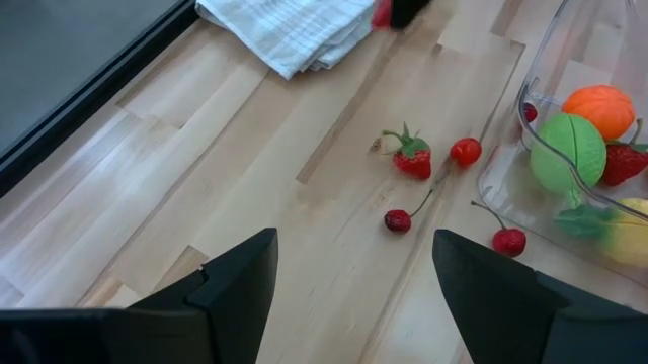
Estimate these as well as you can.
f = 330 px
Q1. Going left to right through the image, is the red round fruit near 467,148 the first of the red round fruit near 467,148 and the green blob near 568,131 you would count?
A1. yes

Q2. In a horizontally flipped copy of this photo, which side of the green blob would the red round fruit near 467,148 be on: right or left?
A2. right

